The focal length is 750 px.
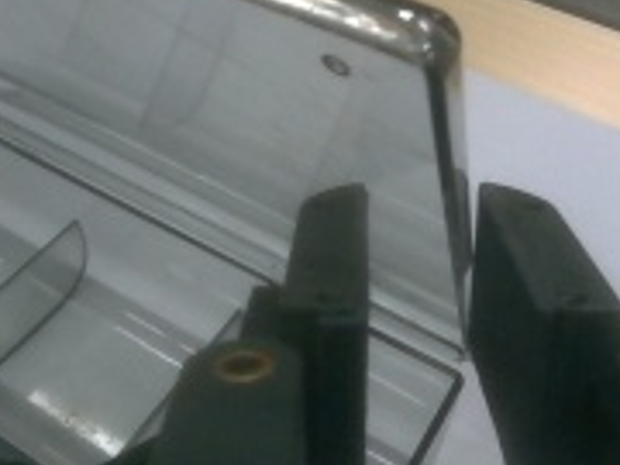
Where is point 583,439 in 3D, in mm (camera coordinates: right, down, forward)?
(28, 21, 76)

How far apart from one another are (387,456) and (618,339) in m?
0.13

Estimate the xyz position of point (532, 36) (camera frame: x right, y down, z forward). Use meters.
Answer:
(0.112, -0.098, 0.365)

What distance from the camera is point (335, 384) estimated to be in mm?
76

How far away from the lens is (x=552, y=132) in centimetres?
28.8

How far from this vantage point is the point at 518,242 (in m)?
0.09

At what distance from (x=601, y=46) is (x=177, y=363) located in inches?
10.42

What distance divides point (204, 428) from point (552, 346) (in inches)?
1.39

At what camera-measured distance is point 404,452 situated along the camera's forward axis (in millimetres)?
194

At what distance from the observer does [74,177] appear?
208 mm

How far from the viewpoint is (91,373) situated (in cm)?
21.7

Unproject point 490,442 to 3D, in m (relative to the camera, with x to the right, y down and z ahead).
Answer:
(0.050, 0.058, 0.206)

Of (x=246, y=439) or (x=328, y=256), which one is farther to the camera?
(x=328, y=256)

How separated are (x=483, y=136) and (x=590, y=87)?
0.290 feet

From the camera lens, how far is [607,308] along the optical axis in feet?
0.24

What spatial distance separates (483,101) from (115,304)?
16.4 cm

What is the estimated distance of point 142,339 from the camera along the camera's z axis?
22.4 centimetres

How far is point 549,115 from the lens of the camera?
29.4cm

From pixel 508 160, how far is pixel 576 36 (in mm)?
128
